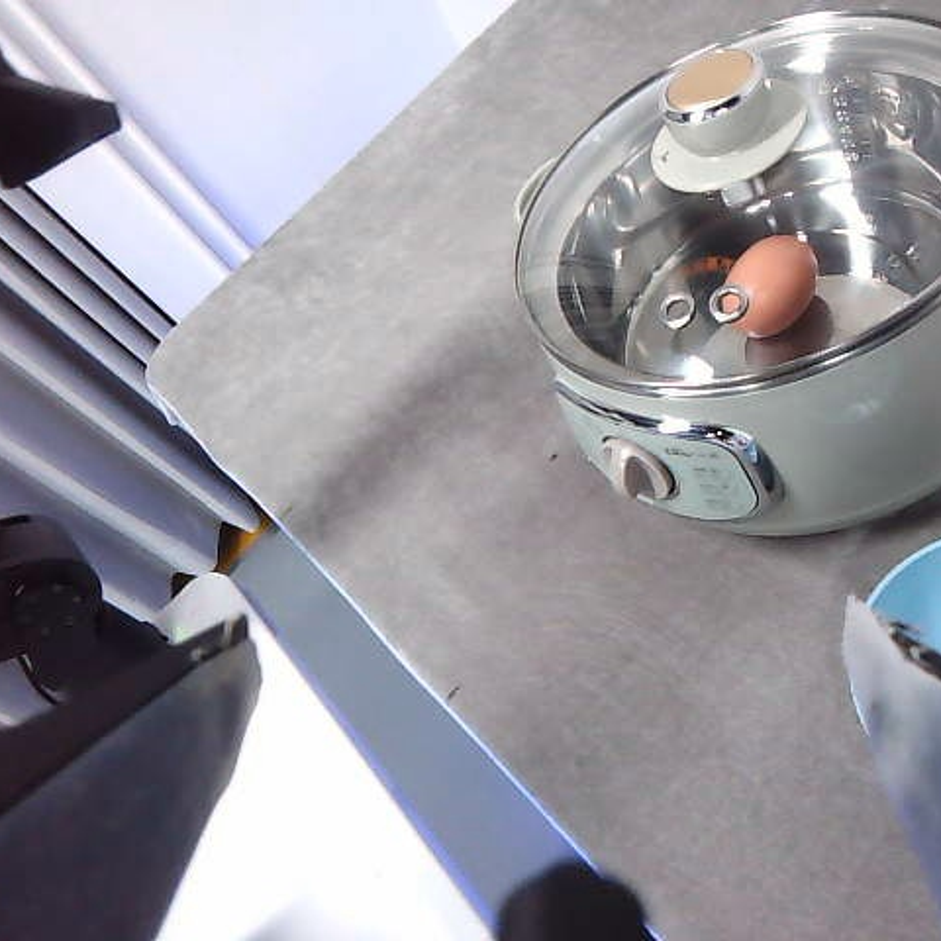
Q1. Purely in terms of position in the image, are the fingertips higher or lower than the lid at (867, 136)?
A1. In the image, the fingertips appear lower than the lid at (867, 136).

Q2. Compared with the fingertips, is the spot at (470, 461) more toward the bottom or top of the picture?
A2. The spot at (470, 461) is nearer the top of the picture than the fingertips.

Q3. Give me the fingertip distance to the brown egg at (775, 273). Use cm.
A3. That's about 35 cm.

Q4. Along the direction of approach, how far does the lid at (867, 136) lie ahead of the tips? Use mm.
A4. I'd say 359 mm.

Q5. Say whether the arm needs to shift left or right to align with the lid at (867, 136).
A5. Right, judging by the image.

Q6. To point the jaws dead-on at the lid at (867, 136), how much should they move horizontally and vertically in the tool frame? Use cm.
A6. Move 16 cm right and 7 cm up.

